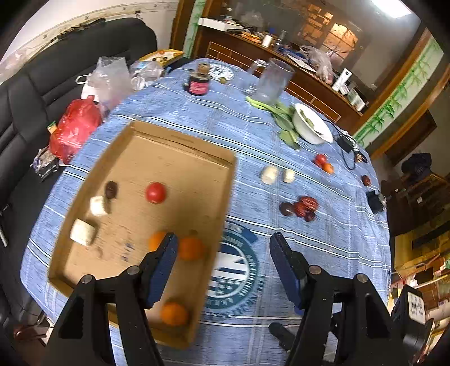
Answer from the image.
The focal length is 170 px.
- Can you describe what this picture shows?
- A black gripper is held above a table with a blue and white patterned cloth, where small red, orange, white and dark food-like items lie in a brown tray and beside it, with bags and other household things around the edges.
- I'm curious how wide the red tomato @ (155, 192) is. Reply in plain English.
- My estimate is 1.3 inches.
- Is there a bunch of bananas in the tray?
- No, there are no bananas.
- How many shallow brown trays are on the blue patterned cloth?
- There is one shallow brown tray on the cloth.
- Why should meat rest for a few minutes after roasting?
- Resting lets the juices settle back into the meat, so it stays moist when it is cut.
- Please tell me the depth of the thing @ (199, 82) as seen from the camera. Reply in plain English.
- Its depth is about 14.6 inches.
